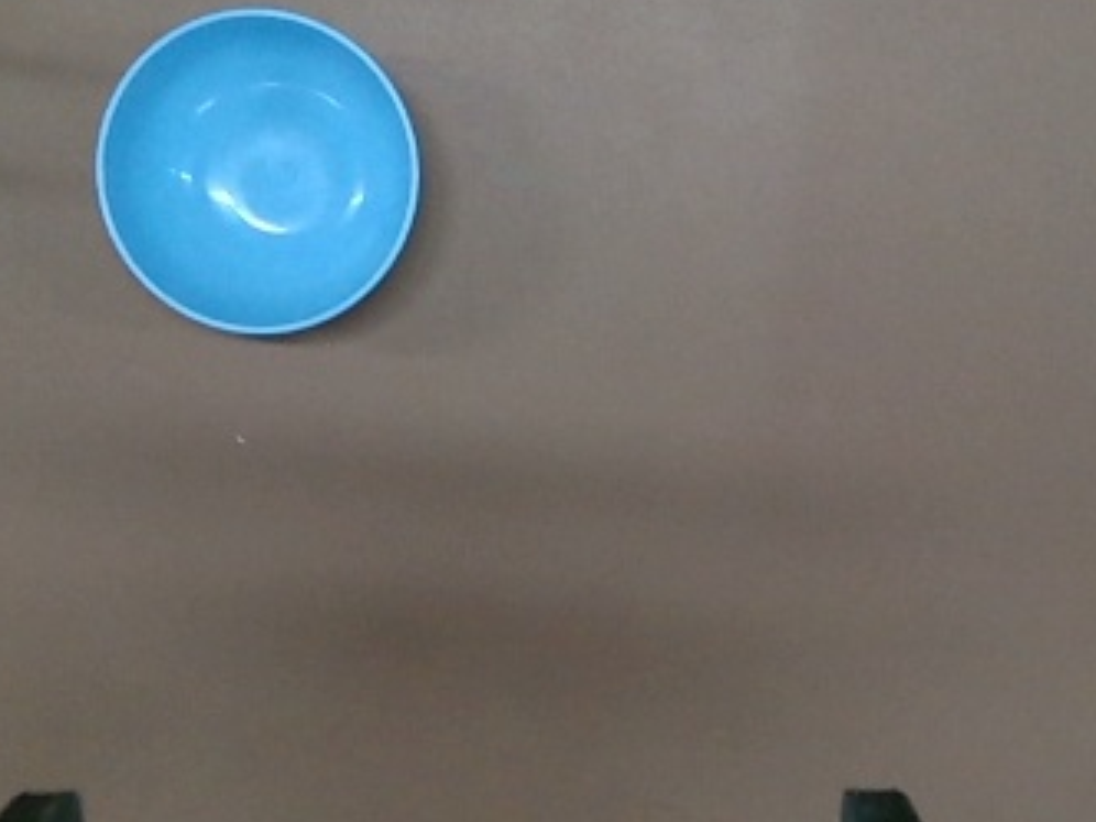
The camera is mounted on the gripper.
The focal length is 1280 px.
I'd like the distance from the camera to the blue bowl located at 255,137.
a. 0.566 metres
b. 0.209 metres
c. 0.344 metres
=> a
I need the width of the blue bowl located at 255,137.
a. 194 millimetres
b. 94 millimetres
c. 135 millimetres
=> c
